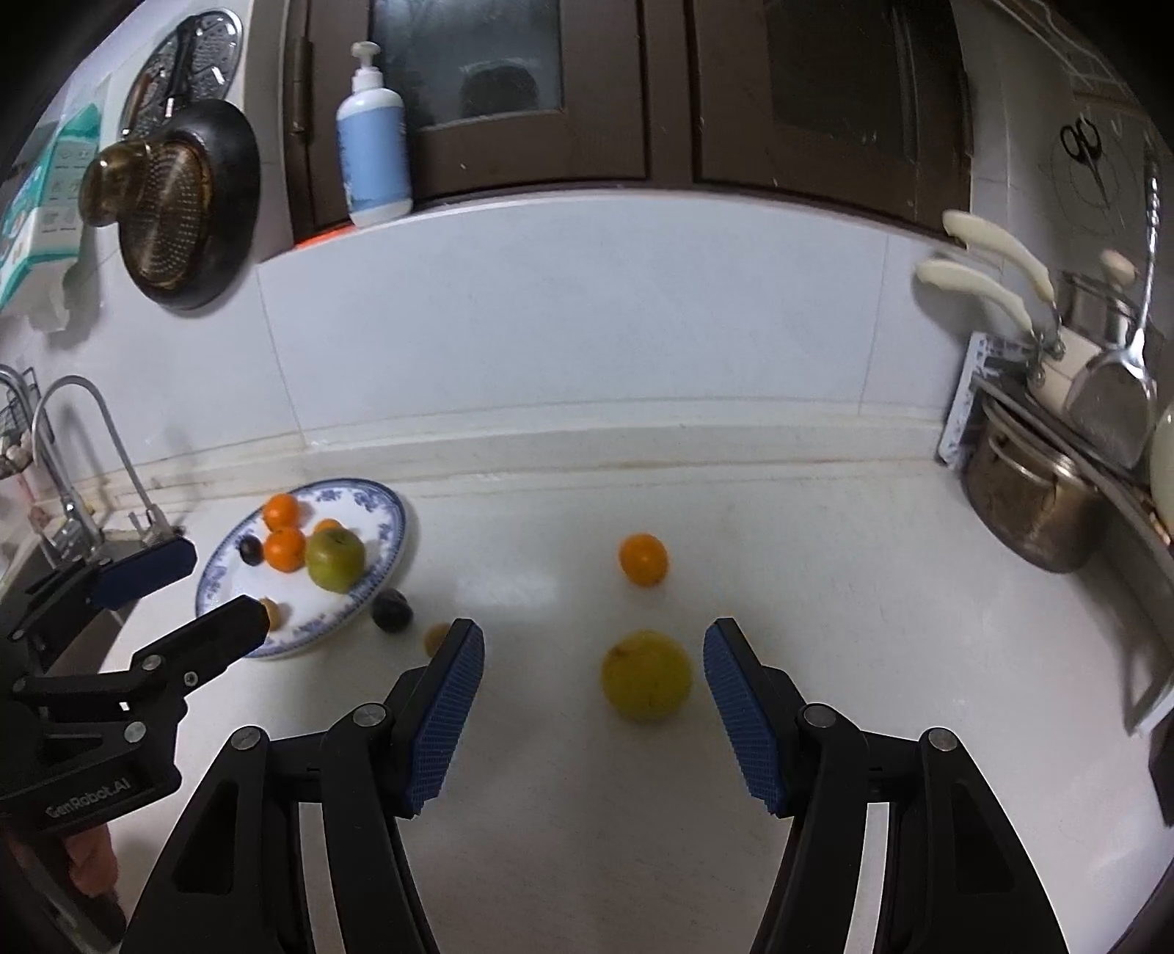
Which object lies further away from the lens, the yellow fruit located at <646, 674> or the small orange fruit located at <642, 555>?
The small orange fruit sits farther back.

narrower than 1.9 cm, the small orange fruit located at <642, 555>? True or false?
false

If you measured straight from the small orange fruit located at <642, 555> to the yellow fruit located at <646, 674> with a ruler, what would you get?
That's roughly 10.5 cm.

